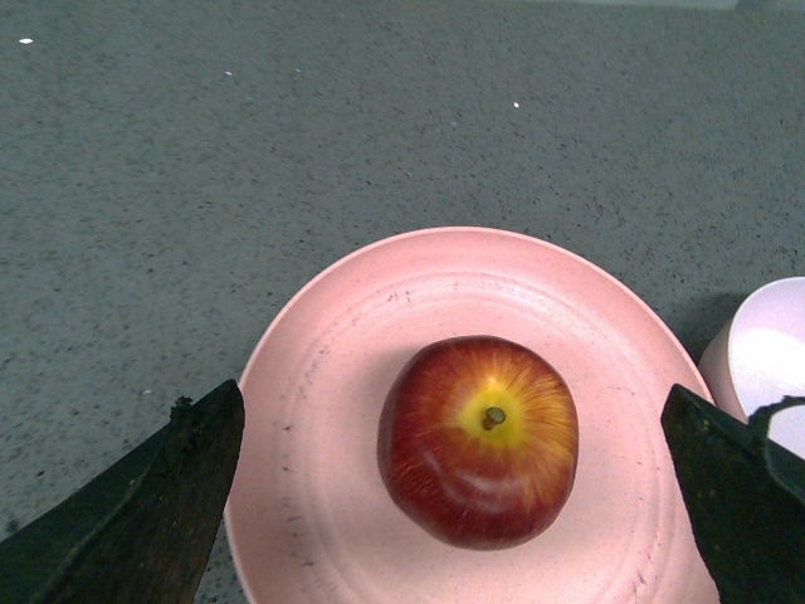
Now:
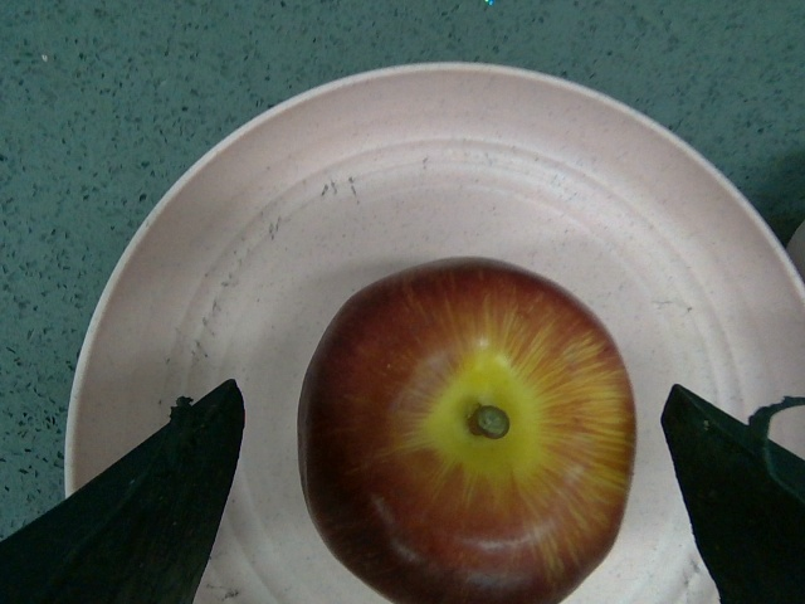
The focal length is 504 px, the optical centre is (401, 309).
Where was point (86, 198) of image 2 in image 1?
[233, 291]
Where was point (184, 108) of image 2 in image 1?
[301, 241]
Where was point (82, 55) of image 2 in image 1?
[241, 205]
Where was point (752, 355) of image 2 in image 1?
hidden
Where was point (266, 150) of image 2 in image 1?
[359, 270]
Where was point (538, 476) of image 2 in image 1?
[520, 445]
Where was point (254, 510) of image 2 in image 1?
[329, 504]
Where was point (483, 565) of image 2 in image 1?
[489, 491]
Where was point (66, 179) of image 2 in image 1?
[221, 279]
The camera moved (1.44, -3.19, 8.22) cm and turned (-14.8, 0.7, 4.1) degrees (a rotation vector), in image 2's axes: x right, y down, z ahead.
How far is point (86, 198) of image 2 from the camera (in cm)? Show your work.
Same point in image 1: (233, 291)
Lens distortion: small
Corrected for the turn = (233, 291) rotated by (14.8, -0.7, -4.1) degrees = (213, 169)
Parallax in x = 213 - 86 = 127 px
Pixels from centre = 213 - 401 = -188 px
Depth = (focal length * move right - pixels from centre * move ahead) / parallax = (504 * 1.44 - (-188) * 8.22) / 127 = (725.76 - (-1545.36)) / 127 = 2271.12 / 127 = 17.9 cm
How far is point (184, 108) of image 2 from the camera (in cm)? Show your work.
Same point in image 1: (301, 241)
Lens distortion: small
Corrected for the turn = (301, 241) rotated by (14.8, -0.7, -4.1) degrees = (277, 109)
Parallax in x = 277 - 184 = 93 px
Pixels from centre = 277 - 401 = -124 px
Depth = (focal length * move right - pixels from centre * move ahead) / parallax = (504 * 1.44 - (-124) * 8.22) / 93 = (725.76 - (-1019.28)) / 93 = 1745.04 / 93 = 18.8 cm
